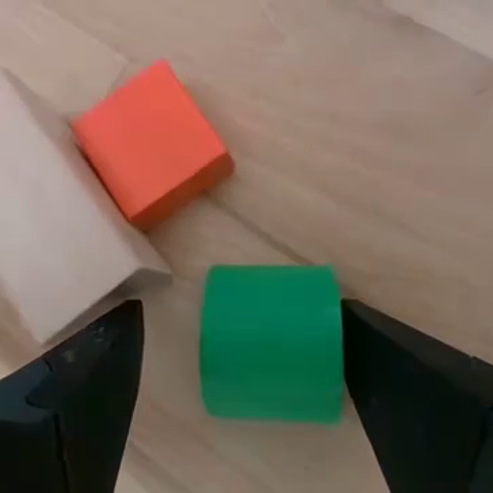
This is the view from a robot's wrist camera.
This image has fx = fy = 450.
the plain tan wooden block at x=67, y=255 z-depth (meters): 0.090
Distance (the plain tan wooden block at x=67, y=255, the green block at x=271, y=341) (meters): 0.045
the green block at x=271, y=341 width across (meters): 0.028
